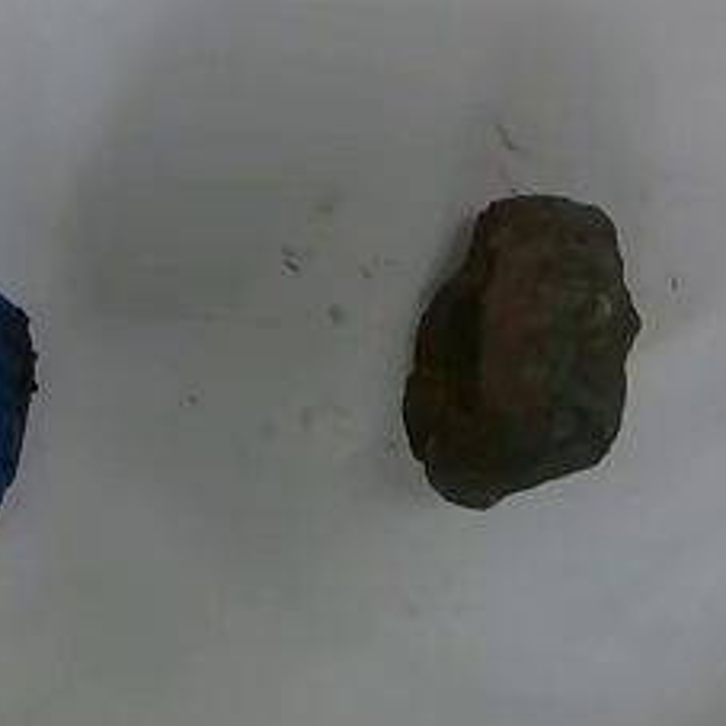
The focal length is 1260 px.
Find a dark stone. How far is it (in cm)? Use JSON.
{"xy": [516, 391], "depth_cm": 11.1}
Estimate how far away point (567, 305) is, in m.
0.114
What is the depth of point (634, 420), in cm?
13.4
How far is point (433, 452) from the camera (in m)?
0.120
